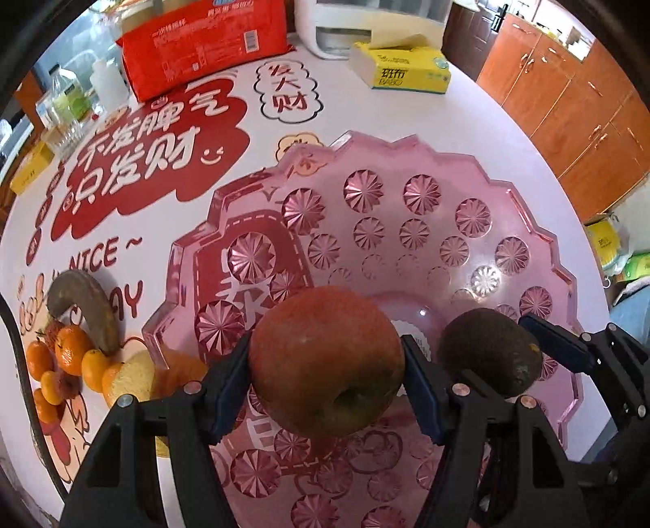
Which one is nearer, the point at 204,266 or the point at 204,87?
the point at 204,266

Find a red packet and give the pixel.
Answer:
[206, 44]

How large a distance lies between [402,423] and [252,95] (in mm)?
396

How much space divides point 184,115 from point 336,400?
370 millimetres

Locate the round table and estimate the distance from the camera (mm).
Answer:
(468, 109), 286 mm

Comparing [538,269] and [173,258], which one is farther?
[538,269]

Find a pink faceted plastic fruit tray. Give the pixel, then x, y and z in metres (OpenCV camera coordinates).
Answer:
(426, 227), at (0.075, -0.035, 0.168)

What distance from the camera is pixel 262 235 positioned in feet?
0.459

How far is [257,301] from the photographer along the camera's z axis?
14.1 centimetres

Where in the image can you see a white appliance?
(366, 23)

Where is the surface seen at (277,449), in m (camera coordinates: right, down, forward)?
(-0.032, 0.120, 0.141)

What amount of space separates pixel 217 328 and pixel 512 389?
0.154 m

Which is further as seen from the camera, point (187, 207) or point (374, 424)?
point (187, 207)

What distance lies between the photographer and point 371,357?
0.083 m

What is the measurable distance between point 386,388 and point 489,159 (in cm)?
31.6

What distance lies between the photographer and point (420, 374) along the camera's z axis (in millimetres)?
83

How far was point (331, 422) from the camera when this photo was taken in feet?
0.274

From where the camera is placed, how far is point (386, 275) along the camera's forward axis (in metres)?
0.176

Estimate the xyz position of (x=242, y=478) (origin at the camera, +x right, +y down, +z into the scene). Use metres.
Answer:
(-0.042, 0.105, 0.093)

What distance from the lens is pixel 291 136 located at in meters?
0.232

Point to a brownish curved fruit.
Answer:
(86, 308)

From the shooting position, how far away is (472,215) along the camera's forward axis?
0.516 feet

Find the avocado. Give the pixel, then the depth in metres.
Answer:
(490,350), 0.111 metres
